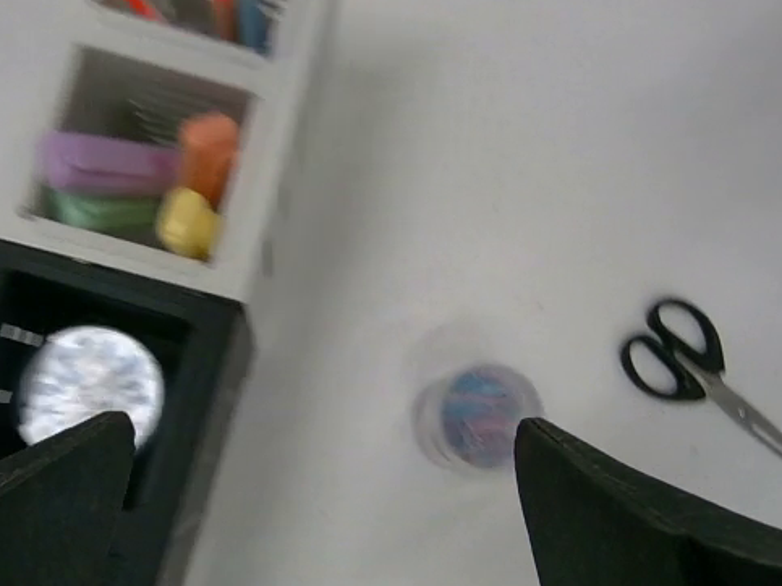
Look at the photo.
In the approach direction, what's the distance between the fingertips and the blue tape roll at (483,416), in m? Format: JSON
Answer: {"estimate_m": 0.11}
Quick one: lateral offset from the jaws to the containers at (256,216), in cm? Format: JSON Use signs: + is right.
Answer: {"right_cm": -3}
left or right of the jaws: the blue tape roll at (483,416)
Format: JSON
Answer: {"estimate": "right"}
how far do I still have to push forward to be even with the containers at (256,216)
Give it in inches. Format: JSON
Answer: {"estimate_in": 5}
